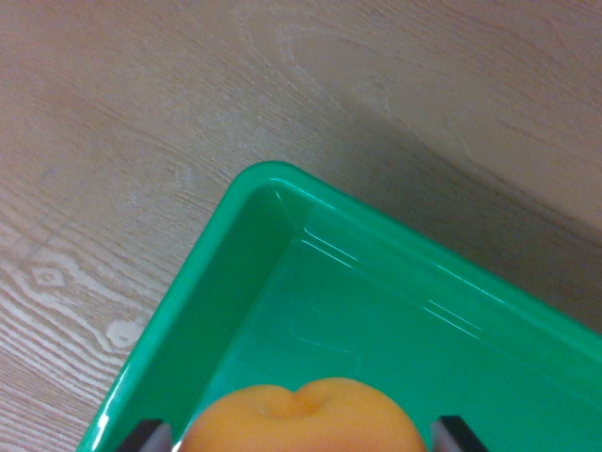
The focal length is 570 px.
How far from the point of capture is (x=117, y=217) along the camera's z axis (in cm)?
43.6

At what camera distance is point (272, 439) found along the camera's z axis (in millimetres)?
121

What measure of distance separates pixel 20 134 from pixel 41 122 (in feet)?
0.063

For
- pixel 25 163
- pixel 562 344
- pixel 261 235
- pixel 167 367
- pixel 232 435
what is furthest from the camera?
pixel 25 163

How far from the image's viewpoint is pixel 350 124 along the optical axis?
419 millimetres

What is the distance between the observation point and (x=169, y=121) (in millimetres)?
430

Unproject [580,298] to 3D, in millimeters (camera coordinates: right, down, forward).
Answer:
(193, 47, 407)

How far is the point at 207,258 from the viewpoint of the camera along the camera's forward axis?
0.962 ft

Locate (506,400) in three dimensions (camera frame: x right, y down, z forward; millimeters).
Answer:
(140, 117, 402)

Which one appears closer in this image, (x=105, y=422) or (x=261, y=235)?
(x=105, y=422)

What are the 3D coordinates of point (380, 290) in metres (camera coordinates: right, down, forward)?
(0.054, 0.042, 0.412)

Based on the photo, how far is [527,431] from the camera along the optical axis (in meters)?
0.400

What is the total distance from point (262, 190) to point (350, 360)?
0.168m

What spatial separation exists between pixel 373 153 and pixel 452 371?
16.5 centimetres

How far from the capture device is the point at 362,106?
0.419 metres

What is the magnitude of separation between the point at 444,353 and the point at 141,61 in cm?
30.7

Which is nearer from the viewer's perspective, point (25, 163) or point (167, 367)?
point (167, 367)

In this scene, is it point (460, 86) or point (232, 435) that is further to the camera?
point (460, 86)

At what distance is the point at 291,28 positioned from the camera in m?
0.423

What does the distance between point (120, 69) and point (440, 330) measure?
0.303 metres

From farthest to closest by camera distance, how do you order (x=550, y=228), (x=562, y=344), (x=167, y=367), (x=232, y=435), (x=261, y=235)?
(x=550, y=228) > (x=261, y=235) > (x=167, y=367) > (x=562, y=344) > (x=232, y=435)

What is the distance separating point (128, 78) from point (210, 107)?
0.066 m

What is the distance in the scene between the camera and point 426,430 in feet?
1.330
